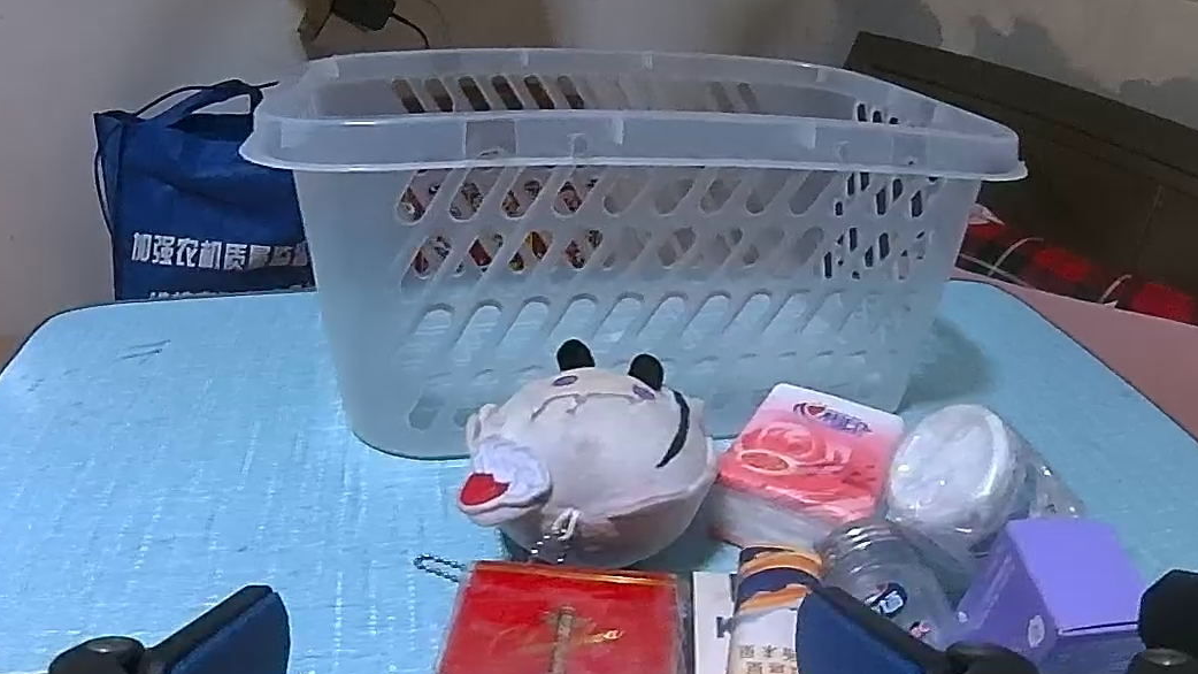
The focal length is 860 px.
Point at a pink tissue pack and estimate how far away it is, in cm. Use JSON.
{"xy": [805, 466], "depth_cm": 27.1}
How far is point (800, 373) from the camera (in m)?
0.323
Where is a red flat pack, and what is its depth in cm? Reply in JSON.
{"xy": [563, 650], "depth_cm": 20.4}
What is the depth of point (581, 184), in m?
0.261
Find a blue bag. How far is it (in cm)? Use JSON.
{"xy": [196, 207], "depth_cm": 81.8}
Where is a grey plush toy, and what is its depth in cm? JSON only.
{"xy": [598, 466], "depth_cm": 23.1}
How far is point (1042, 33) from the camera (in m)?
0.997
